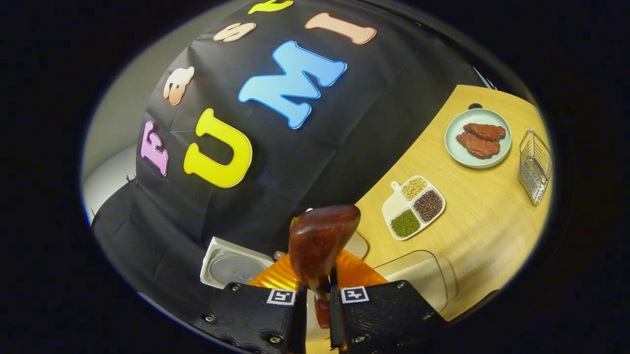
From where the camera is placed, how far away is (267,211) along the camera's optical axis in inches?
26.32

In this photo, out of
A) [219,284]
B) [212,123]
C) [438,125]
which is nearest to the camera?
[219,284]

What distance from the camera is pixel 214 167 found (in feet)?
1.875

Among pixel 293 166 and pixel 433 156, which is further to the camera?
pixel 293 166

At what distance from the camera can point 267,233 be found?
72.4 centimetres

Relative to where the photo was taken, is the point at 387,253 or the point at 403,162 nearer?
the point at 387,253

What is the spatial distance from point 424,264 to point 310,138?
54.3 centimetres

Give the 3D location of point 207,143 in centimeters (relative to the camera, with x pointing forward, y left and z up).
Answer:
(53.0, 45.4, 17.3)

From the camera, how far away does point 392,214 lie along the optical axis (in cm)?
38.9

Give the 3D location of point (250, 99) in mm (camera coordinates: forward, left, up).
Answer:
(471, 241, 337)

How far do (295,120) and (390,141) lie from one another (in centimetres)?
35.9

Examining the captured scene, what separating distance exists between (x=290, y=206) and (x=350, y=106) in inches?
19.96

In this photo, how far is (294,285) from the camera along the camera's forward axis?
76 millimetres

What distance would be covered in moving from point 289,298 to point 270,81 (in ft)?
2.047

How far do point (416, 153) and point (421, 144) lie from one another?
0.042 metres

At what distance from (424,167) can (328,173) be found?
0.347 m

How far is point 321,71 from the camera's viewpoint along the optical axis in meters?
0.427

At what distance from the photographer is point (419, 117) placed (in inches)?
18.61

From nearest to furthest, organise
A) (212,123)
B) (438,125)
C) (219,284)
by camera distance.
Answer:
(219,284) → (438,125) → (212,123)

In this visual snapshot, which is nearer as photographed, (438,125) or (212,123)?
(438,125)

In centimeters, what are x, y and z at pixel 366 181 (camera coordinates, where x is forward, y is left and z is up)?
(61.5, -20.0, -0.4)

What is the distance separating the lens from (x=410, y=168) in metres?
0.438

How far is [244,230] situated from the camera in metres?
0.708
